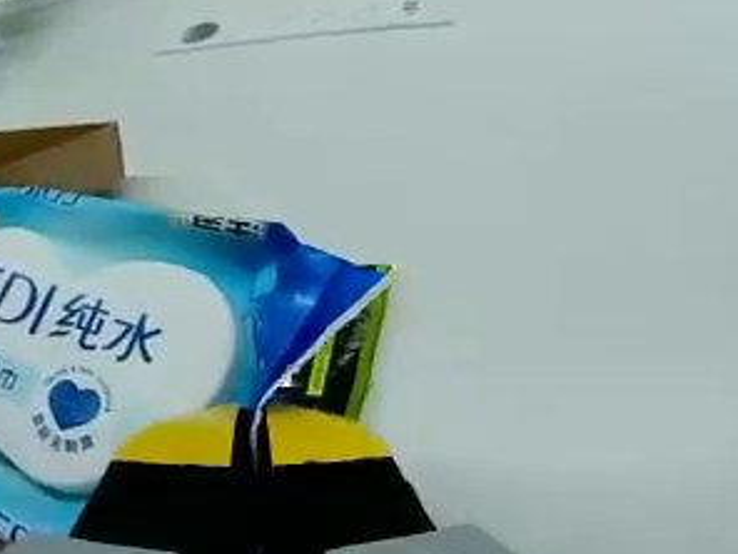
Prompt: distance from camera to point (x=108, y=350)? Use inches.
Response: ~5.0 in

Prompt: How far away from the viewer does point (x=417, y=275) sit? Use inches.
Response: ~10.6 in

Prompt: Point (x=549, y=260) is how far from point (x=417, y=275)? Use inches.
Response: ~2.7 in

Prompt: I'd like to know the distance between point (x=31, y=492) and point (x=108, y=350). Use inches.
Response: ~2.0 in

